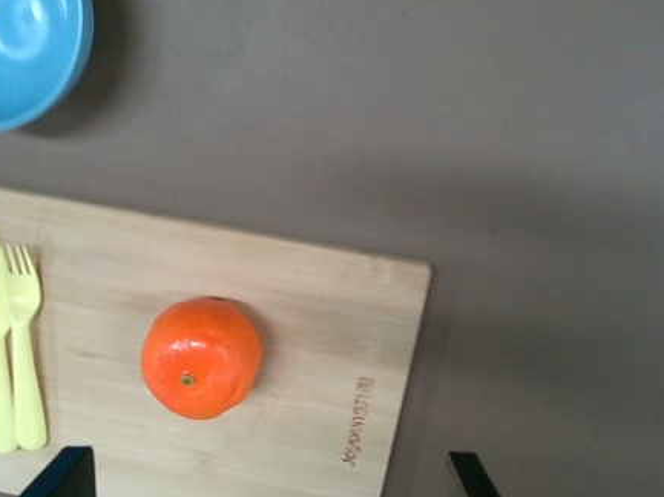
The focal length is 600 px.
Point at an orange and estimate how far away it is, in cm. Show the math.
Position in the image: (203, 348)
Opposite edges: (159, 399), (243, 315)
Apparent size = sqrt((243 - 159)^2 + (399 - 315)^2) = 119 px
Physical size ≈ 7.3 cm
Depth = focal length * physical size / apparent size = 600 * 7.3 / 119 = 36.8 cm
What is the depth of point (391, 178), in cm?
38.5
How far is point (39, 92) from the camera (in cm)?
36.6
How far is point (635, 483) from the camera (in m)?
0.422
